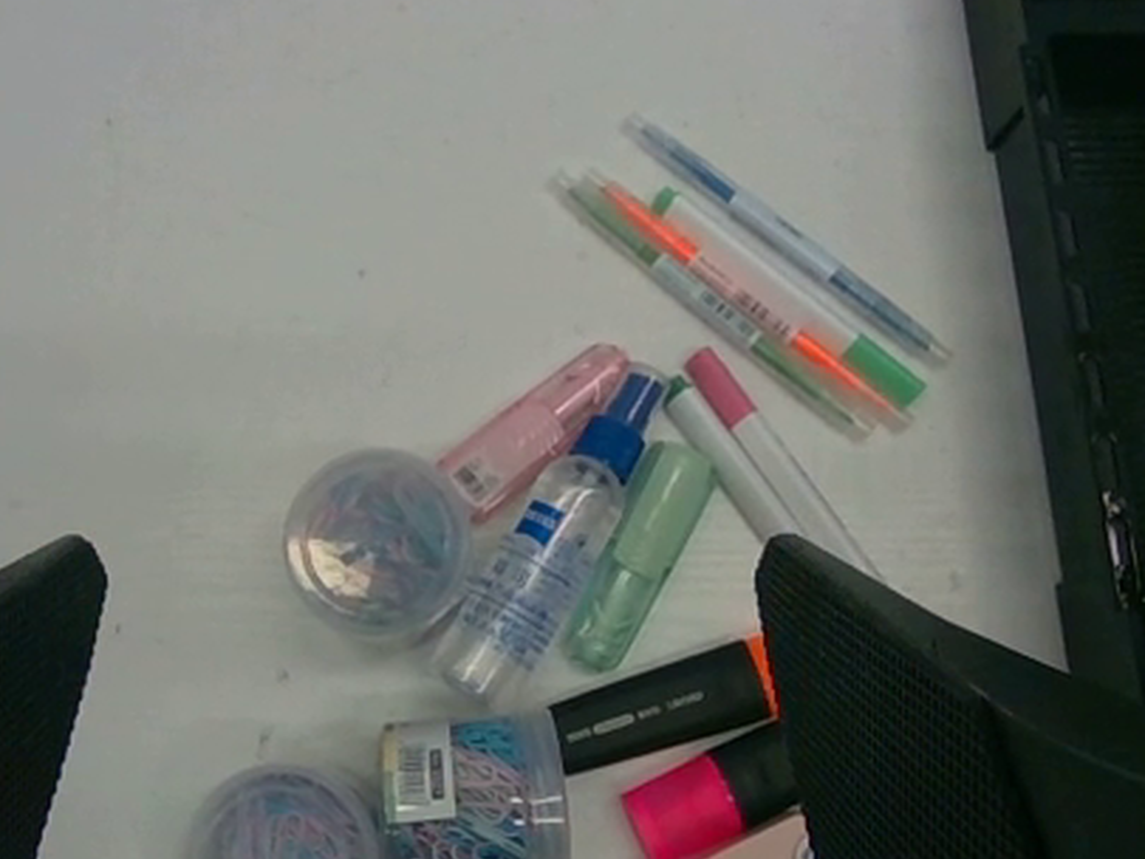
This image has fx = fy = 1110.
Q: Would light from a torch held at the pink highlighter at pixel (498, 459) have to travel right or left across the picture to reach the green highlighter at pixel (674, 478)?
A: right
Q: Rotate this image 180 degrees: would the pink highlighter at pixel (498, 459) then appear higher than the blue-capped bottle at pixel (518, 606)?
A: no
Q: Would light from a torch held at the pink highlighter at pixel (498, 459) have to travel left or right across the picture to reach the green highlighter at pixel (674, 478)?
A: right
